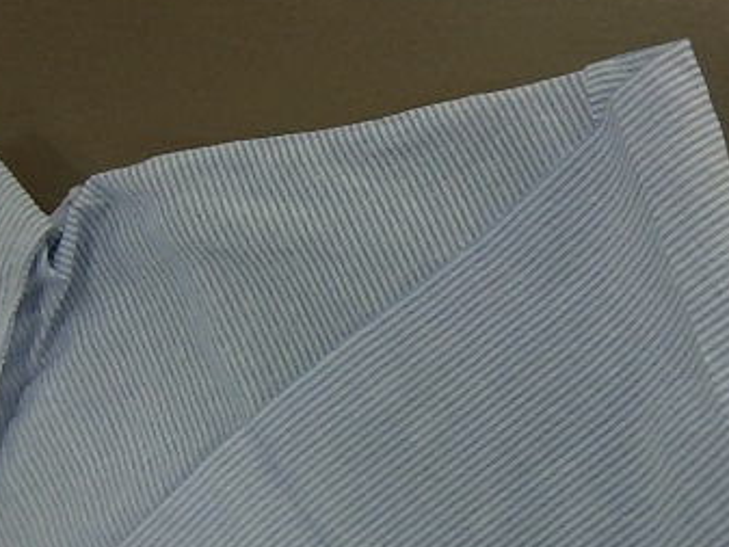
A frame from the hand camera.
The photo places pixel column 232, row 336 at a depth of 31.9 cm.
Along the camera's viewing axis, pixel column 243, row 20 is 32.7 cm out.
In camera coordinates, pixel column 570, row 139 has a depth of 28.3 cm.
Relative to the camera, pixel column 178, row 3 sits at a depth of 33.5 cm.
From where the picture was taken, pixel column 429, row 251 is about 29.7 cm away.
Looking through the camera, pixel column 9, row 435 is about 34.0 cm away.
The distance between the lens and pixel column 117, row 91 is 34.1 cm.
